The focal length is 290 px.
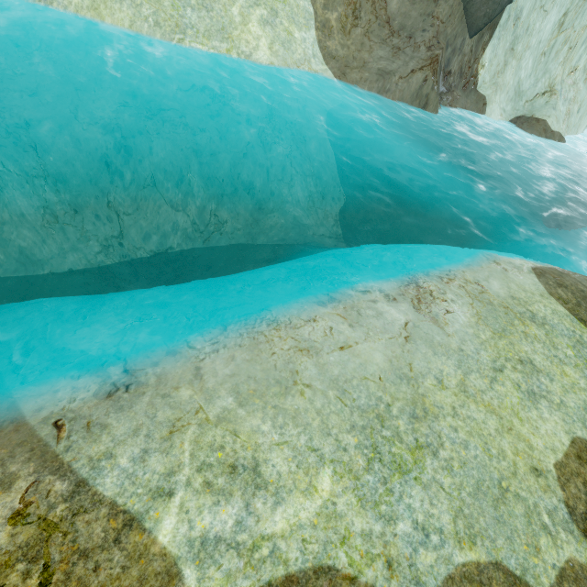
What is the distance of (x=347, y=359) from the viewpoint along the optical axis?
4.98 metres

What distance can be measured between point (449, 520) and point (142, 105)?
15.6 meters

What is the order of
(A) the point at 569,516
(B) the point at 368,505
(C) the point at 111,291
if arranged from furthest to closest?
(C) the point at 111,291, (A) the point at 569,516, (B) the point at 368,505

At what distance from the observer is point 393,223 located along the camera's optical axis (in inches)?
696

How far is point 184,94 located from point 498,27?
1836 cm

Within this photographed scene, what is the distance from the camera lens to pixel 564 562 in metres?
3.93

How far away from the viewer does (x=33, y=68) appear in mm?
10984

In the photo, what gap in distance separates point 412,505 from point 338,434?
4.10 ft

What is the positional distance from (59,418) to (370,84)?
60.0ft

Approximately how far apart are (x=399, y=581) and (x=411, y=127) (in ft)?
61.6

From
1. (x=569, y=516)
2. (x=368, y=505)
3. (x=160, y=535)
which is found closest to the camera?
(x=160, y=535)

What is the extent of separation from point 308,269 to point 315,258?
2.75 ft

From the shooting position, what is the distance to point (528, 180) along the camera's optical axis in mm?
19812

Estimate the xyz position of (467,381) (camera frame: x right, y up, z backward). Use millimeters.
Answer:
(3155, -1590, -5328)

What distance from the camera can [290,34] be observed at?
14.3 metres

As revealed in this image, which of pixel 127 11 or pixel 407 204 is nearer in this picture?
pixel 127 11

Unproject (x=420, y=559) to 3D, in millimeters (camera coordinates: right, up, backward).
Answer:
(1522, -3192, -3516)

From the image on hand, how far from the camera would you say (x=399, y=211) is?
17953 millimetres

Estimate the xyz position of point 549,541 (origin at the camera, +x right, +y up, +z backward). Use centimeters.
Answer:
(353, -342, -404)

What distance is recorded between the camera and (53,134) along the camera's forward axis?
10.6 m

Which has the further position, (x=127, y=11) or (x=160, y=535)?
(x=127, y=11)

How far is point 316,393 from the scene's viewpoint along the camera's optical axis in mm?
4426

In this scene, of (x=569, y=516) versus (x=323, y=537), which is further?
(x=569, y=516)
